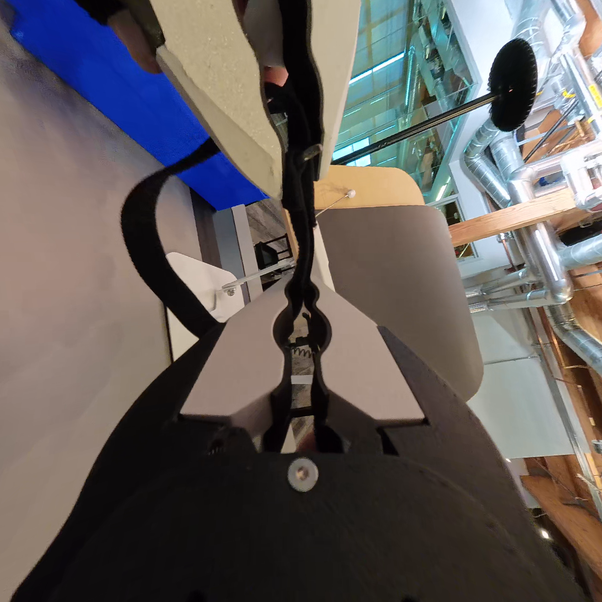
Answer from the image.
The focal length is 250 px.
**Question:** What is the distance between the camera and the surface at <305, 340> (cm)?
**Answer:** 182.3 cm.

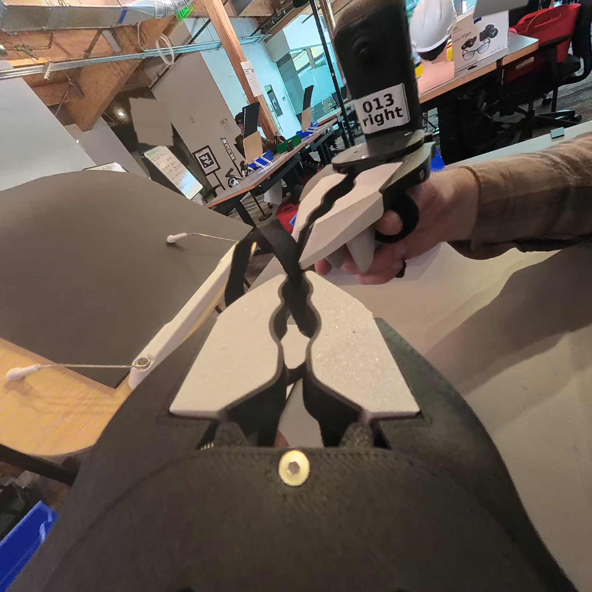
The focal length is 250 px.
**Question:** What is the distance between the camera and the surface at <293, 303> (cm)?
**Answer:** 13.4 cm.

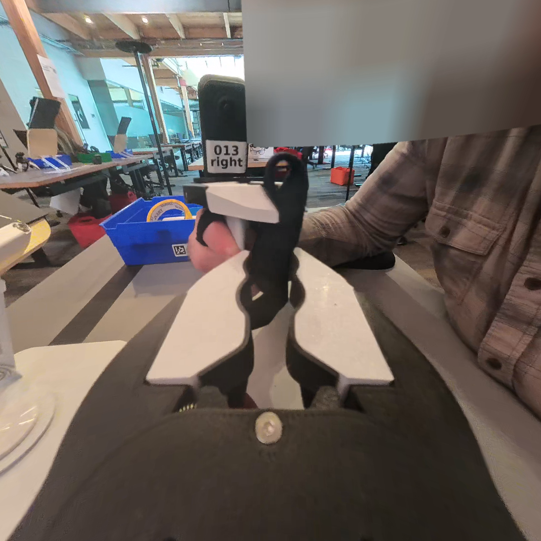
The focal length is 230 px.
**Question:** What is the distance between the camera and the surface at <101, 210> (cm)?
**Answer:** 236.6 cm.

